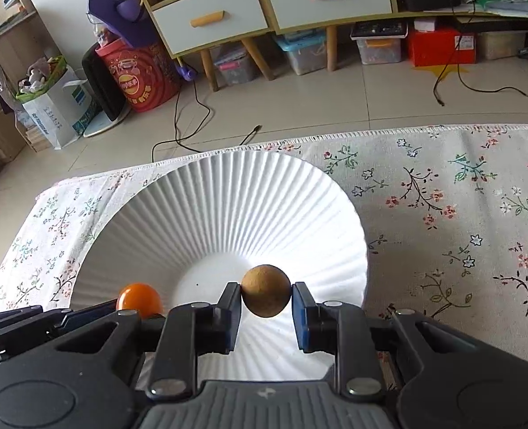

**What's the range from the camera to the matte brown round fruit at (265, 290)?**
Roughly 13.1 centimeters.

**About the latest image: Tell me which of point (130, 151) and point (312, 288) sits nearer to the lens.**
Point (312, 288).

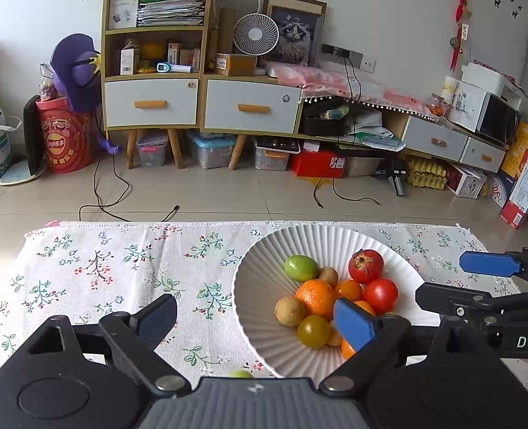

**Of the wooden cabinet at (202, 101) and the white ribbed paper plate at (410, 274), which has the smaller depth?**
The white ribbed paper plate.

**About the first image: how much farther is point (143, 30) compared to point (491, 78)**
Roughly 24.8 centimeters.

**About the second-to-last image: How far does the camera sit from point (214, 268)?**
Roughly 23.6 centimeters.

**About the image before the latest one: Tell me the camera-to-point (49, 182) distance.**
Roughly 123.3 centimeters.

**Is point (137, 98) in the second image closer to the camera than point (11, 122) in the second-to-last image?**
Yes.

